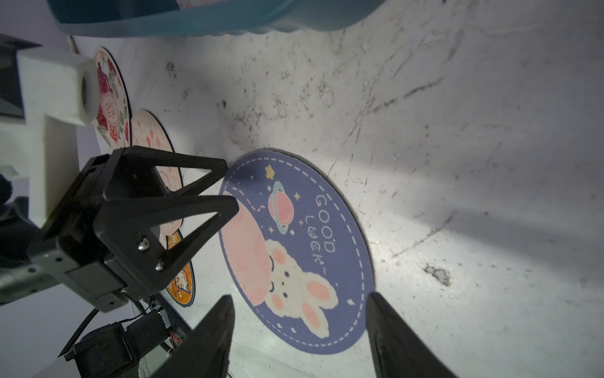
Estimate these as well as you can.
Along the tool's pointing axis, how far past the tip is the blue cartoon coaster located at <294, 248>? around 3.1 inches
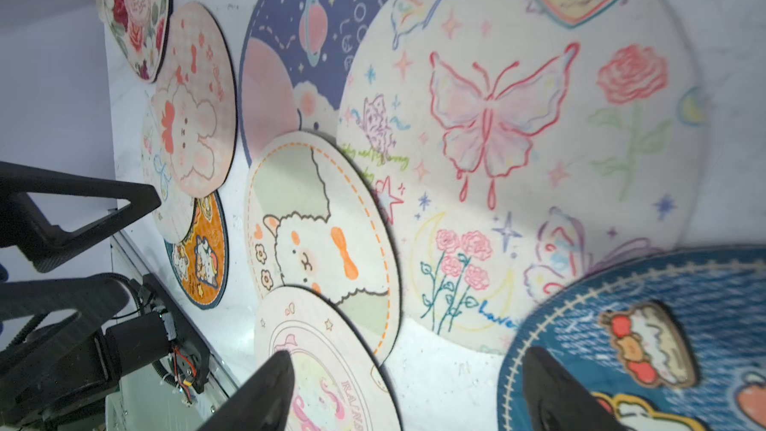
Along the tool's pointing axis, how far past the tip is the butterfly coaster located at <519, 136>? around 2.7 inches
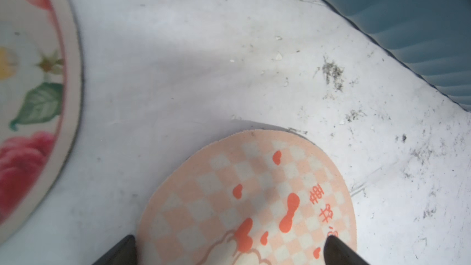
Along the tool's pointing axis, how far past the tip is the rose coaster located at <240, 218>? around 0.4 inches
